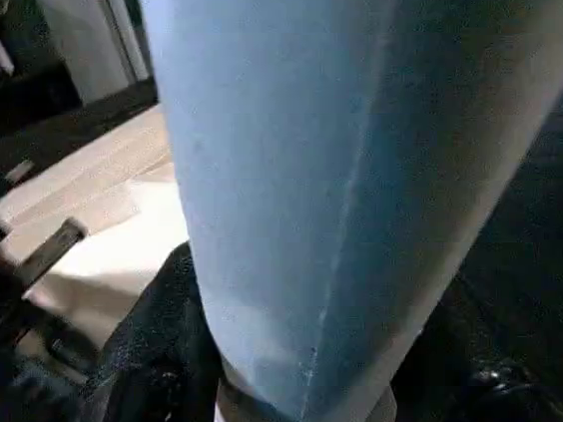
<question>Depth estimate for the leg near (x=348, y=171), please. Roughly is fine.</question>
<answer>approximately 4 cm</answer>
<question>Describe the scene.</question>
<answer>A large, pale tapered object with a seam line along it fills the middle of the view, narrowing towards black gripper parts at the bottom. Flat cream-coloured material and some dark hardware are on the left. The surroundings are mostly dark and a little blurry.</answer>
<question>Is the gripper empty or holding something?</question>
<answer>Holding something</answer>
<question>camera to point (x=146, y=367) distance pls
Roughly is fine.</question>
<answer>approximately 6 cm</answer>
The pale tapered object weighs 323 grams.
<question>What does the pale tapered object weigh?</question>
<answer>The pale tapered object weighs 323 grams.</answer>
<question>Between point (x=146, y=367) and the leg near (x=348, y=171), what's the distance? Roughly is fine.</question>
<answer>approximately 5 cm</answer>
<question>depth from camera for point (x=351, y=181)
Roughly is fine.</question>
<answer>approximately 4 cm</answer>
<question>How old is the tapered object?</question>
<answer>Can't tell from the photo</answer>
